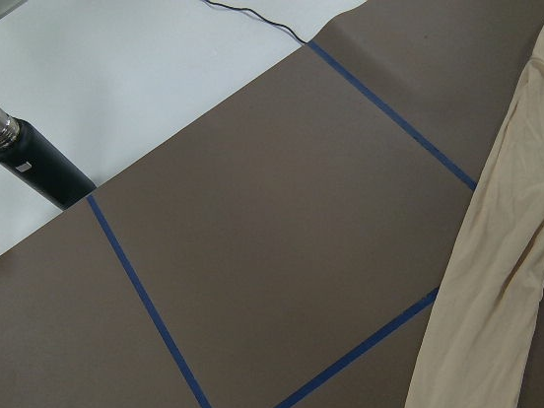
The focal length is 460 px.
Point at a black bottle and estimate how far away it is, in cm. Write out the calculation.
Location: (16, 145)
Opposite edges: (13, 172), (45, 138)
Size in the image = √((45 - 13)² + (172 - 138)²) = 47 px
Actual size ≈ 6.8 cm
Depth = focal length · actual size / size in the image = 460 · 6.8 / 47 = 66.6 cm
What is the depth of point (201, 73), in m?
0.859
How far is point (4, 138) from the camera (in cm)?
62.1
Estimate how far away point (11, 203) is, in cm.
83.8
